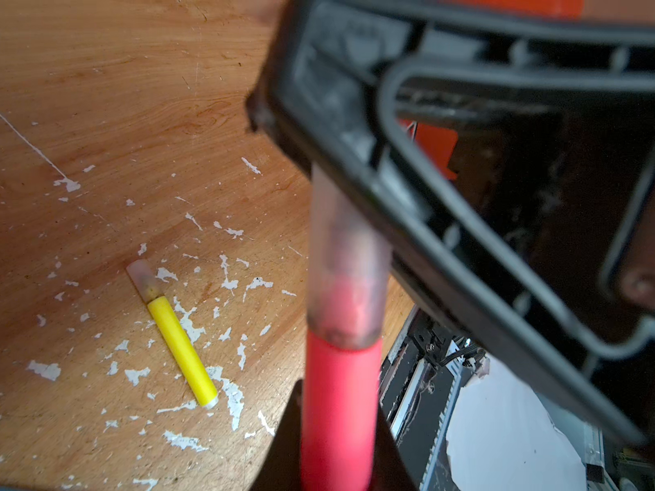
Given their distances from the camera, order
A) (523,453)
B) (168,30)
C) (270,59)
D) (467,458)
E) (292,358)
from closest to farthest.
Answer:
(270,59) → (292,358) → (168,30) → (467,458) → (523,453)

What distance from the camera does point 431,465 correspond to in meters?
0.36

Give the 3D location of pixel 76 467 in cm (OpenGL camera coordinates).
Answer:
(-17.1, -14.2, -19.3)

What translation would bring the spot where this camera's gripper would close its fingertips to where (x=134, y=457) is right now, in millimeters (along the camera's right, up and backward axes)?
(-142, -99, -114)

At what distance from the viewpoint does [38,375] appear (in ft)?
0.64

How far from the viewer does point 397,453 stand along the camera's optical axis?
0.243ft

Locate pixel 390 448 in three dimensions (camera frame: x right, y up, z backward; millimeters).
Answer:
(17, -50, -75)

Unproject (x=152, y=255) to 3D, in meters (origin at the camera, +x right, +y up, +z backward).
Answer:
(-0.163, -0.008, -0.256)

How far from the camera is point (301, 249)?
0.35 meters

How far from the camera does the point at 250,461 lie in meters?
0.25

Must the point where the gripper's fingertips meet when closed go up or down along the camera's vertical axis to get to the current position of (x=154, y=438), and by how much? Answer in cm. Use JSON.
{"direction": "down", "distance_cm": 9.2}

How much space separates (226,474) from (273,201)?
0.26 m

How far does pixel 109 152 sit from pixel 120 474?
253 millimetres

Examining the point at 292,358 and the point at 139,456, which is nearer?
the point at 139,456

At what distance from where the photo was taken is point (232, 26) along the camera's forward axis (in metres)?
0.41

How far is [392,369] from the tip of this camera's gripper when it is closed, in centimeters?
31.3

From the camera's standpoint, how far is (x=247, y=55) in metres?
0.41

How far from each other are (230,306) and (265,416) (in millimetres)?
103

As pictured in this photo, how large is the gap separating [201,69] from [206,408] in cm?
36.8

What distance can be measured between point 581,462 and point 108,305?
0.83 m

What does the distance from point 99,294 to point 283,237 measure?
182 millimetres

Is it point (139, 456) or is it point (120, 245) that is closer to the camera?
point (139, 456)

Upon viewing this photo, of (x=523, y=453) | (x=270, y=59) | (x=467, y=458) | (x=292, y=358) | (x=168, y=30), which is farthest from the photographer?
(x=523, y=453)

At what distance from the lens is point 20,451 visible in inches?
7.15

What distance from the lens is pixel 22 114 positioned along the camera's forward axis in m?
0.23

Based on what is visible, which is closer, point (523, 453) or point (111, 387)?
point (111, 387)

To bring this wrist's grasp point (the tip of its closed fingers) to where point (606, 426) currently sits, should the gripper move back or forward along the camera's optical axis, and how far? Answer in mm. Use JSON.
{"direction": "back", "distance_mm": 44}
